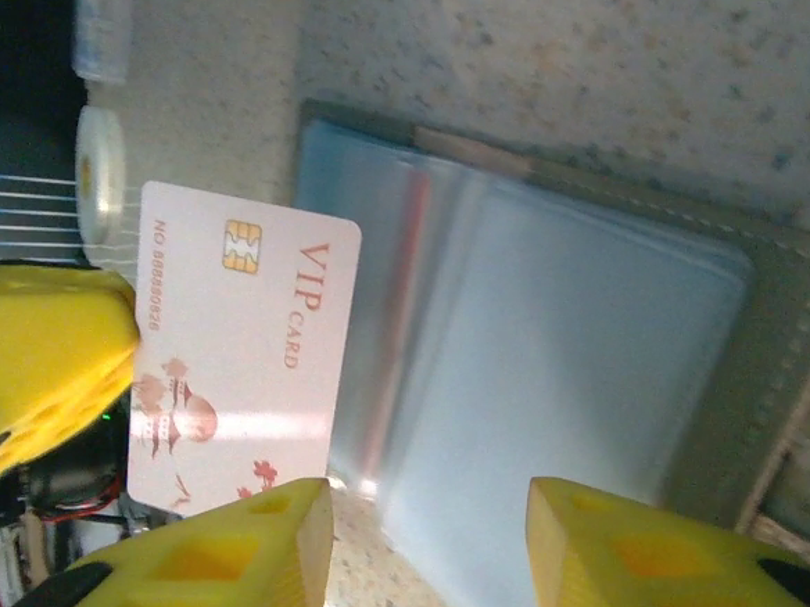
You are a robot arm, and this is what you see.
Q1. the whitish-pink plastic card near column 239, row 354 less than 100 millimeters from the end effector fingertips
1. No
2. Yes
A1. 2.

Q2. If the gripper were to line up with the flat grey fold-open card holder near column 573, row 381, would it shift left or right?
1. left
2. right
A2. 2.

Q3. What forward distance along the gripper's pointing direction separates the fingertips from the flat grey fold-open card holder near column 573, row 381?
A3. 14 millimeters

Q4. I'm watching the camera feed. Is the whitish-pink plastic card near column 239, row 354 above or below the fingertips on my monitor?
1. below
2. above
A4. 2.

